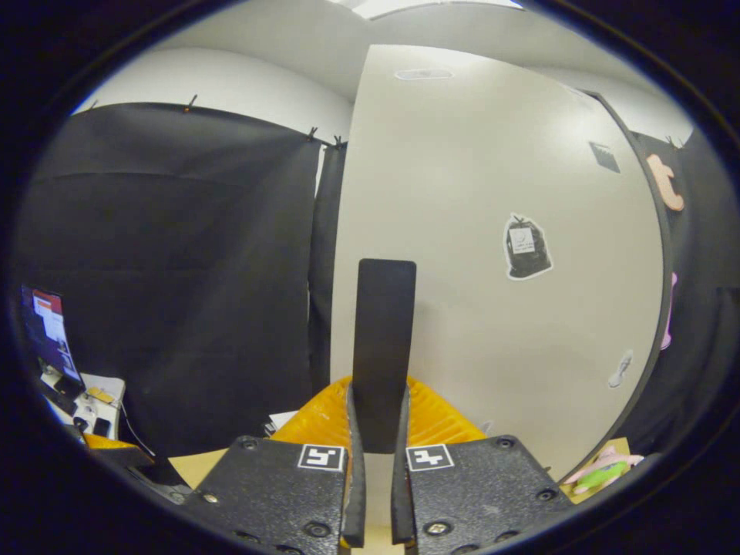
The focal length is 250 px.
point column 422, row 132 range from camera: 177 millimeters
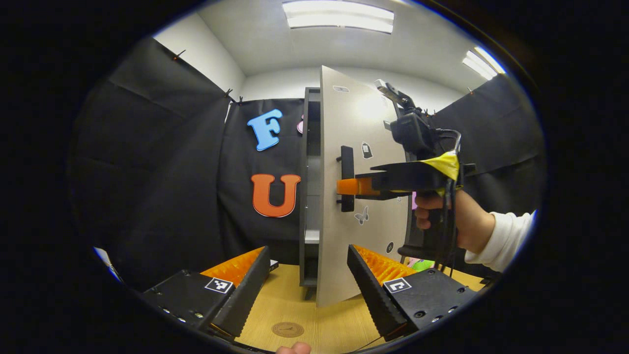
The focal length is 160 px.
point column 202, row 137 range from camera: 760 millimeters
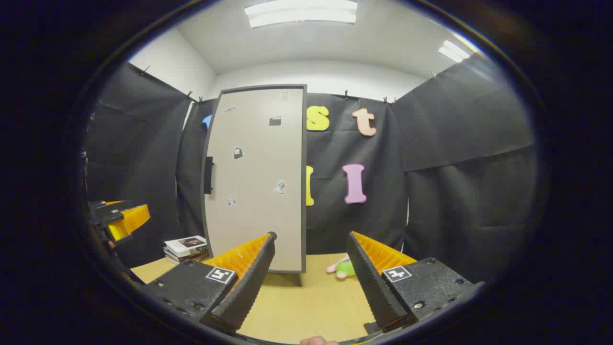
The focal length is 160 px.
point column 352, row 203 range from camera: 1103 millimeters
